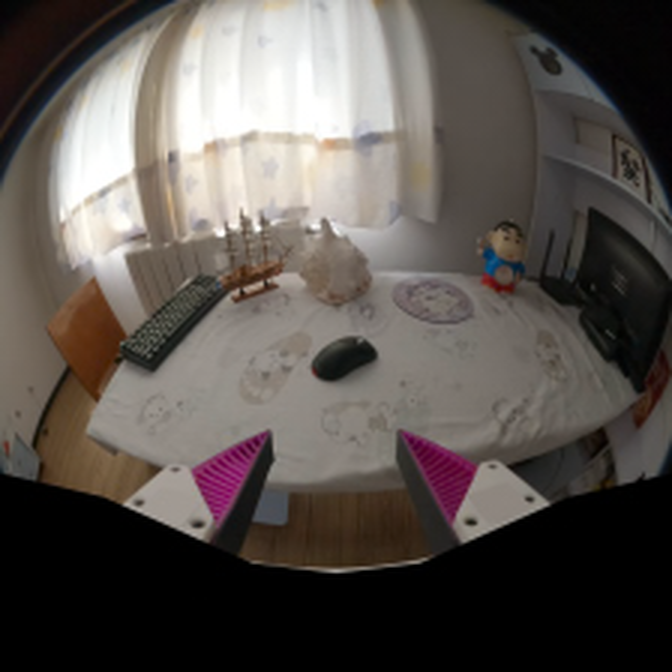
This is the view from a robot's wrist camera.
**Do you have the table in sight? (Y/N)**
Y

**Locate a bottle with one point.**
Not in the image

